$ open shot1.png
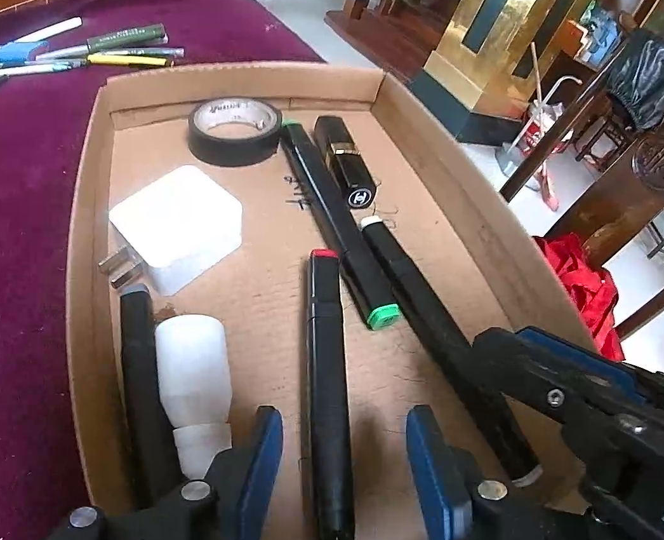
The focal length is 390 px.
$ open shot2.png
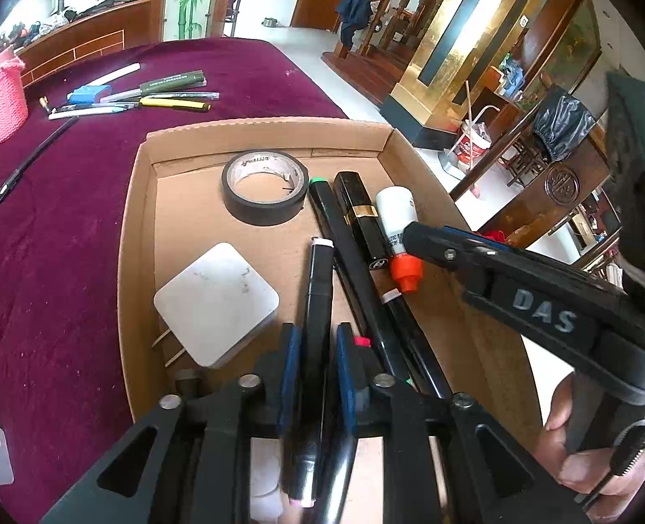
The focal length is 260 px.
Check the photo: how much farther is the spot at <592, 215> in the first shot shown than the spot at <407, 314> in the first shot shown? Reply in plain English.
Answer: 42.0 centimetres more distance.
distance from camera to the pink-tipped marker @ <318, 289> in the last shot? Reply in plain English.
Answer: 13.5 centimetres, roughly.
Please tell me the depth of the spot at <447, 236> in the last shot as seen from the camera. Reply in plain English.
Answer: It's about 11.5 centimetres away.
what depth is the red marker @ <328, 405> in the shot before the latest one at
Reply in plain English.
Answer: The camera is 13.7 centimetres from the red marker @ <328, 405> in the shot before the latest one.
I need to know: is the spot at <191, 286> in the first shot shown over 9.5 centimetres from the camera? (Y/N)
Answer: Y
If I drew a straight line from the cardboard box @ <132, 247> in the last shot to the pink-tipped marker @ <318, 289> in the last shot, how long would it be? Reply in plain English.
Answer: Approximately 10.2 centimetres.
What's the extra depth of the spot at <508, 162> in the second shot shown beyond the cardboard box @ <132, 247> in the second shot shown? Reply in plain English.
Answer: My estimate is 223.2 centimetres.
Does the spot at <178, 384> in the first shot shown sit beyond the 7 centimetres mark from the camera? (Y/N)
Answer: Y
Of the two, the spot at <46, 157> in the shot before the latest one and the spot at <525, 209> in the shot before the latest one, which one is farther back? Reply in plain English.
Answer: It would be the spot at <525, 209> in the shot before the latest one.
